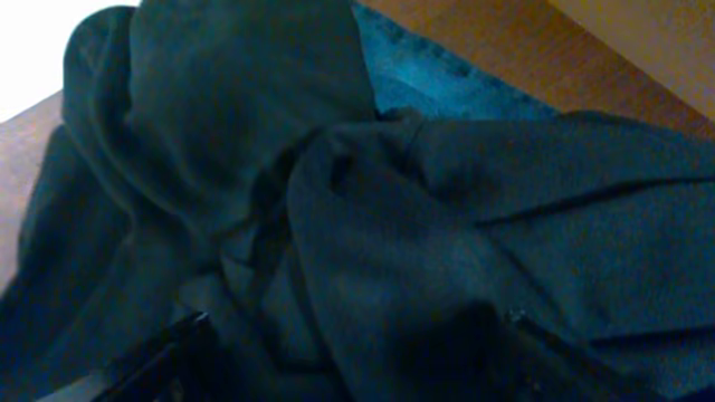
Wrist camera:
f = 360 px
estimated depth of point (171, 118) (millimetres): 170
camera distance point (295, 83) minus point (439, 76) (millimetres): -86
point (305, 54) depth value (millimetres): 178
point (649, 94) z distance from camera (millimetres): 246
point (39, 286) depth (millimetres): 191
